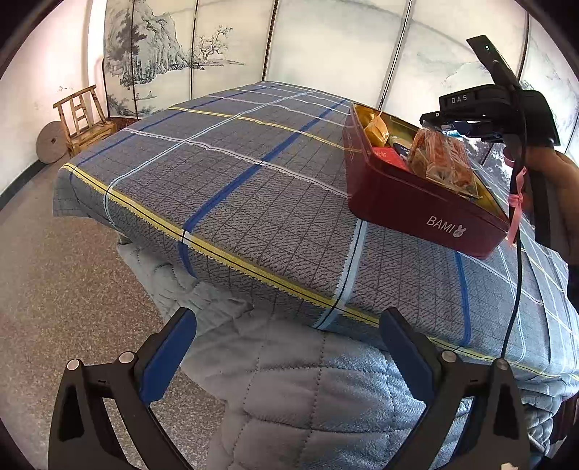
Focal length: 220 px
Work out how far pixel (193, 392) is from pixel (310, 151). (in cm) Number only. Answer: 74.3
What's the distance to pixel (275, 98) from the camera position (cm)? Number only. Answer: 42.0
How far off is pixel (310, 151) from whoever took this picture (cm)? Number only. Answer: 24.1
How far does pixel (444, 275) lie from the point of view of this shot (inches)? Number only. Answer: 5.8
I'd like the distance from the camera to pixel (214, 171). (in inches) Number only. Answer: 7.3
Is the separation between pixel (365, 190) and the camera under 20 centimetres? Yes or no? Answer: Yes.
